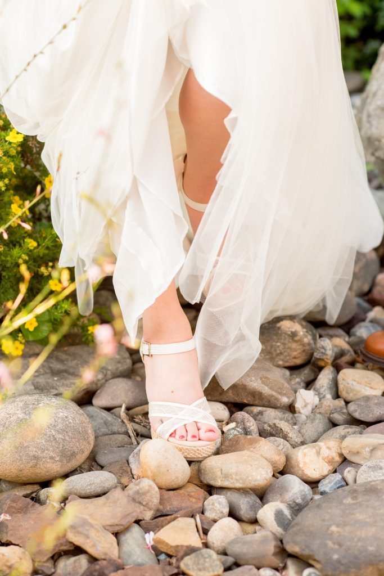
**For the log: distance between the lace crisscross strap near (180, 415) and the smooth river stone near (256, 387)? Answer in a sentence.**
The distance of the lace crisscross strap near (180, 415) from the smooth river stone near (256, 387) is about 0.6ft.

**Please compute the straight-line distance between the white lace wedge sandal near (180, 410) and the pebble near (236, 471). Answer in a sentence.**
The estimated distance from the pebble near (236, 471) to the white lace wedge sandal near (180, 410) is 0.5ft.

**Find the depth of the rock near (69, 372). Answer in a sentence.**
The rock near (69, 372) has a depth from the camera of 5.3ft.

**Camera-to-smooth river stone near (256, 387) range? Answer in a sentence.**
Seen from the camera, the smooth river stone near (256, 387) lies at a depth of 5.1ft.

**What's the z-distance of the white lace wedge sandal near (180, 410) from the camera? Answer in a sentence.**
The distance from the camera to the white lace wedge sandal near (180, 410) is 4.7ft.

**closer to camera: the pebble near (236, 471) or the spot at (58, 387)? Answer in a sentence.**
The nearer to the camera, of the pebble near (236, 471) and the spot at (58, 387), is the pebble near (236, 471).

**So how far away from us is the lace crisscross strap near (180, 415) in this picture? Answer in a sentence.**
The lace crisscross strap near (180, 415) has a depth from the camera of 4.7ft.

